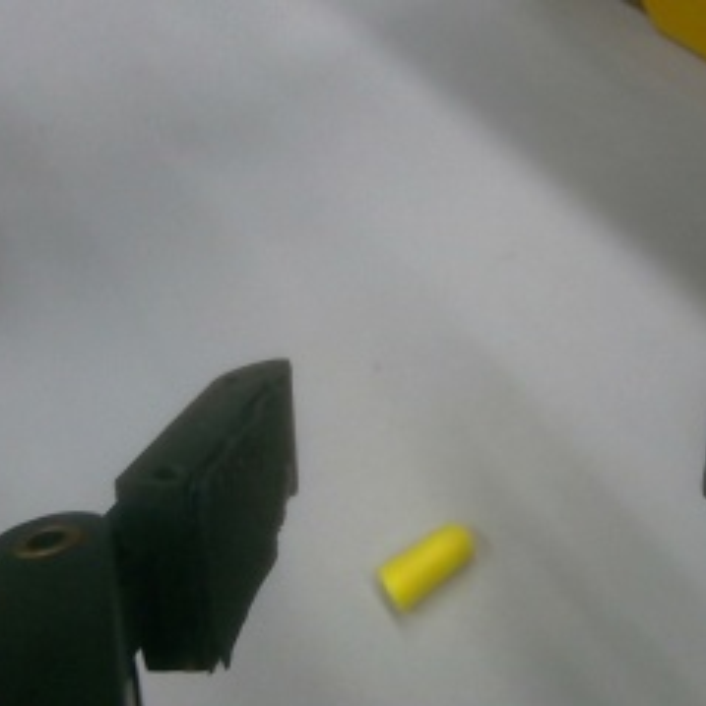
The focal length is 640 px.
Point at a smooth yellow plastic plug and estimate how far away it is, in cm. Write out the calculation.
Position in the image: (435, 556)
Opposite edges: (385, 594), (471, 537)
Size in pixels = √((471 - 385)² + (594 - 537)²) = 103 px
Actual size ≈ 2.5 cm
Depth = focal length · actual size / size in pixels = 640 · 2.5 / 103 = 15.5 cm
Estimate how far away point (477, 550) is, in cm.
16.5
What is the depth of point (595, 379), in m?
0.183
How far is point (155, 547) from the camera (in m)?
0.066
